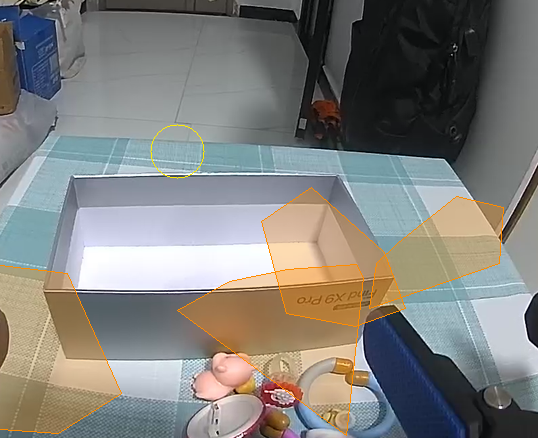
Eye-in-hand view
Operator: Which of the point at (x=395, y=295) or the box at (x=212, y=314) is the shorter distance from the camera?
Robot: The box at (x=212, y=314)
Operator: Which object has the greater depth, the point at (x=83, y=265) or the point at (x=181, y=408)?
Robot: The point at (x=83, y=265)
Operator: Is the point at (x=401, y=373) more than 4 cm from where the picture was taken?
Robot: Yes
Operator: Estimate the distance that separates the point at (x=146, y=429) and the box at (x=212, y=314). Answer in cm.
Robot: 7.2 cm
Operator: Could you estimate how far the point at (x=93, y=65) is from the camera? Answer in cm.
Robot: 153.9 cm
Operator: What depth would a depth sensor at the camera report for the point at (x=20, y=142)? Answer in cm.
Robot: 94.3 cm
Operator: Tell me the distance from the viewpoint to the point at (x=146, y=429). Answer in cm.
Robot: 19.2 cm
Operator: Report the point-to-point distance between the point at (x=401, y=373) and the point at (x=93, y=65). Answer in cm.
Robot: 176.1 cm
